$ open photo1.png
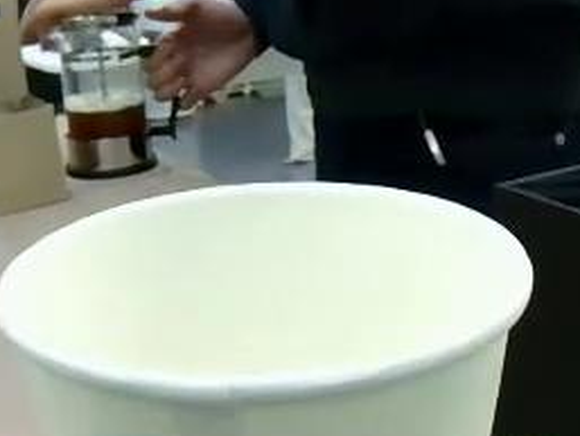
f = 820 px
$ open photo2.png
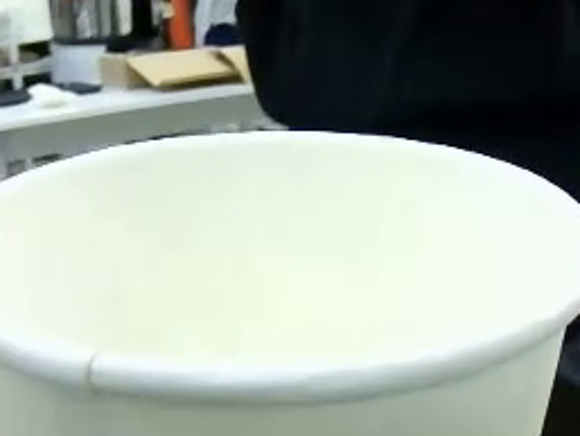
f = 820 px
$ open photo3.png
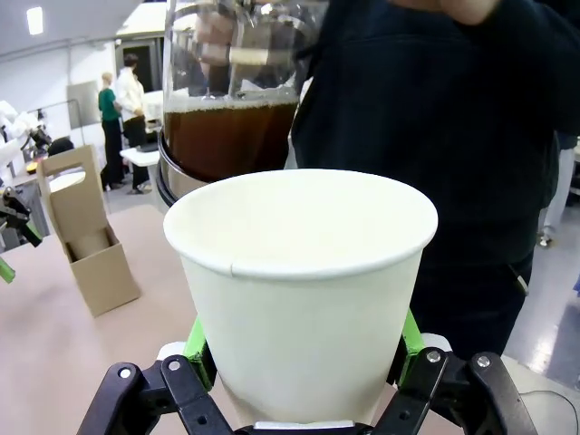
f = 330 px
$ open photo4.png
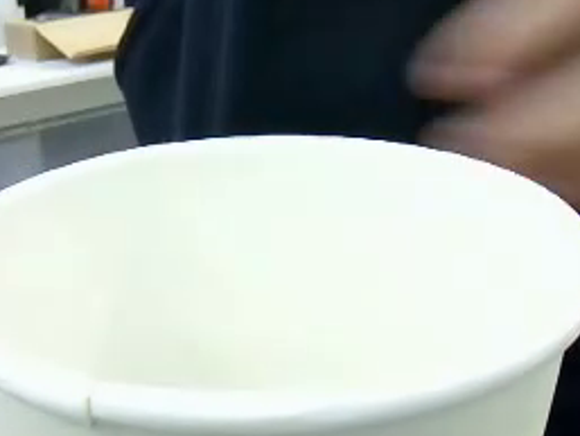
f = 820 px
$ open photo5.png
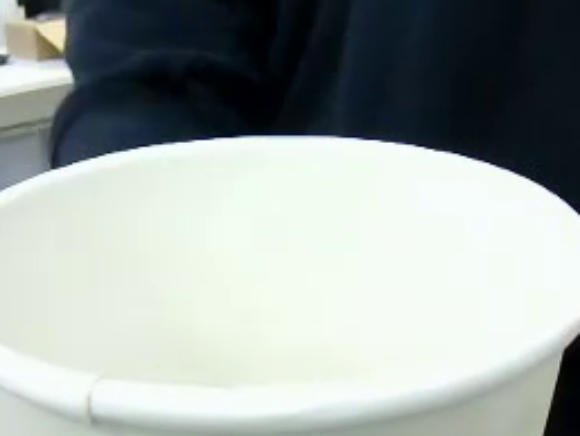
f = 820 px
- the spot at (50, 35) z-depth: 1726 mm.
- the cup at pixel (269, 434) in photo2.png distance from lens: 68 mm.
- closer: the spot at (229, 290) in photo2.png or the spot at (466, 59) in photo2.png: The spot at (229, 290) in photo2.png.
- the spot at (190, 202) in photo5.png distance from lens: 147 mm.
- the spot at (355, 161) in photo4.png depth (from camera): 134 mm.
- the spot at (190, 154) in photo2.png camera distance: 138 mm.
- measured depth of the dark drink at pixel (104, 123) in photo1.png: 838 mm.
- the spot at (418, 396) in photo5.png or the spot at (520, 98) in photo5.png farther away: The spot at (520, 98) in photo5.png.
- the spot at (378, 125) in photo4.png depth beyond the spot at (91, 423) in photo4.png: 259 mm.
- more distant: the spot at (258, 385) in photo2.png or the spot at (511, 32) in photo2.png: The spot at (511, 32) in photo2.png.
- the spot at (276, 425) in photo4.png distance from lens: 65 mm.
